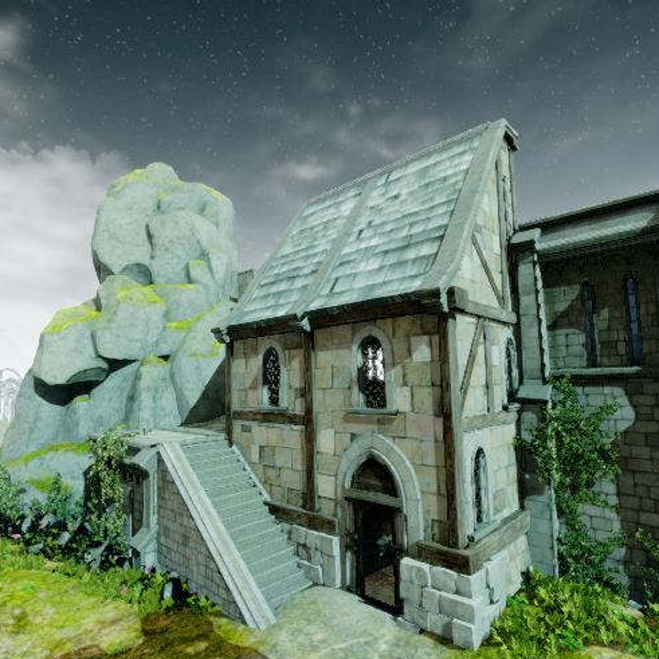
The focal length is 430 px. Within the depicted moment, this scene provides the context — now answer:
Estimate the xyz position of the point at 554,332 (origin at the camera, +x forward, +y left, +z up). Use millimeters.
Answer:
(12820, -6509, -96)

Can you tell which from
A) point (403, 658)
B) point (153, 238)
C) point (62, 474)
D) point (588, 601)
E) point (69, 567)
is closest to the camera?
point (403, 658)

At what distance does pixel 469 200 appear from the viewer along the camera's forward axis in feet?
38.0

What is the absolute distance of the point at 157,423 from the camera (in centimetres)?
1885

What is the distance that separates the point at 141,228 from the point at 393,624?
22548 mm

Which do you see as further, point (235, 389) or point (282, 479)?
point (235, 389)

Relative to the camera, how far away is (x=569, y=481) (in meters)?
11.9

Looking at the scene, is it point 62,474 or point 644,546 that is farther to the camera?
point 62,474

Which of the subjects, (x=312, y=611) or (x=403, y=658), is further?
(x=312, y=611)

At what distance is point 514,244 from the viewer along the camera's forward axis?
1300 cm

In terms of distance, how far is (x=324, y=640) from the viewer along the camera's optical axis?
912cm

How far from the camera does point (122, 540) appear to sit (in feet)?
47.7

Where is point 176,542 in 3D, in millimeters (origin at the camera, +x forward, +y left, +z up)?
(11902, 4409, -6129)

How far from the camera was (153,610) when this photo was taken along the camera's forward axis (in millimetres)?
10161

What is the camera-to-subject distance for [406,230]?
12.6 meters

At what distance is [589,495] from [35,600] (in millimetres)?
14603

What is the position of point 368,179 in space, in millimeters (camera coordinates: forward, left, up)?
(16691, -1438, 5711)

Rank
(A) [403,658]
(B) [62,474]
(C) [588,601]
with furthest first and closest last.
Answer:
(B) [62,474] > (C) [588,601] > (A) [403,658]

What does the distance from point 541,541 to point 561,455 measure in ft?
7.77

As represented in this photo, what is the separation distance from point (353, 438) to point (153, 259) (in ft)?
55.6

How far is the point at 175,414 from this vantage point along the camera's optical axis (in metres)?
19.1

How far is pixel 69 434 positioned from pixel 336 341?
48.4 ft

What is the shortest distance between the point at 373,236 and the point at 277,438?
697 cm
